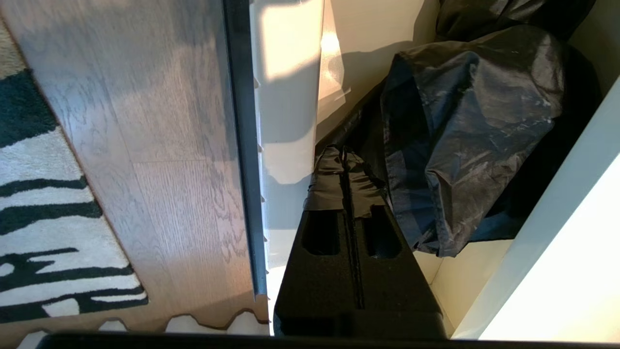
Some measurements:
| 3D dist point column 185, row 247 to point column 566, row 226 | 69.4 cm |
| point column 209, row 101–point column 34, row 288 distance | 60.8 cm |
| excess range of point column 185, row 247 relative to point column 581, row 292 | 49.8 cm |
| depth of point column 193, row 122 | 52.6 cm |
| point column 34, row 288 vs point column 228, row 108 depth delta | 16.4 cm |
